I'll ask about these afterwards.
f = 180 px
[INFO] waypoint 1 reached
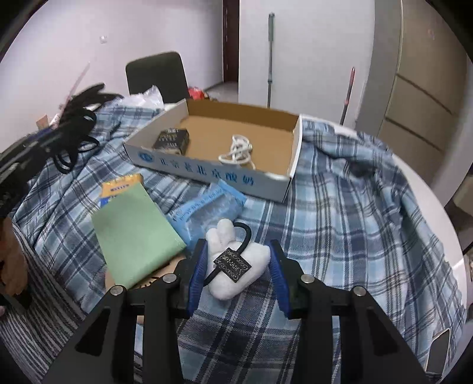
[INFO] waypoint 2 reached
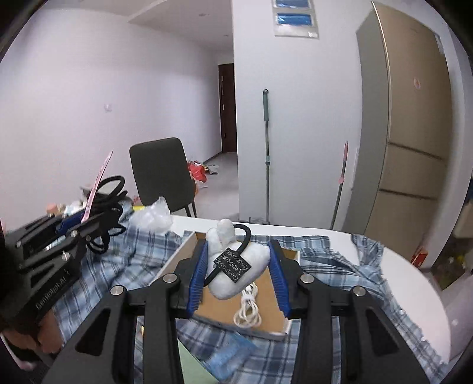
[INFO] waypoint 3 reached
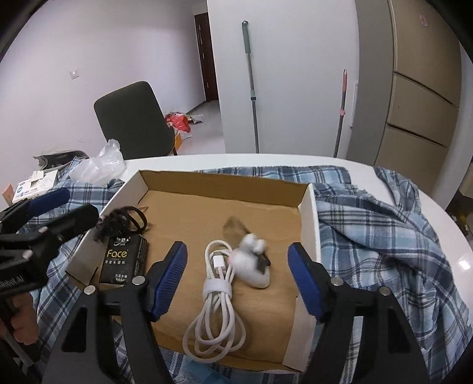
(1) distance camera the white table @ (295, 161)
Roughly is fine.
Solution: 12 inches, roughly.
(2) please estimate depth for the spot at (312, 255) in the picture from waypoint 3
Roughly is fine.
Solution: 5 inches, roughly.
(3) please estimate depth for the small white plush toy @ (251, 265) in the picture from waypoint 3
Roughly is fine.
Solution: About 5 inches.
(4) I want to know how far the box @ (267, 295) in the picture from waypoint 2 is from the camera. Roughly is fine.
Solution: Its depth is about 12 inches.
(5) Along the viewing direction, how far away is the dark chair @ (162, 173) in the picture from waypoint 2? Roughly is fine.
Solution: The camera is 42 inches from the dark chair @ (162, 173) in the picture from waypoint 2.
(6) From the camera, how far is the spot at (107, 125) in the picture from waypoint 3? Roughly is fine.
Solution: The depth is 29 inches.
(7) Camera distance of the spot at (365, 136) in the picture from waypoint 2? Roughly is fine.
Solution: Around 37 inches.
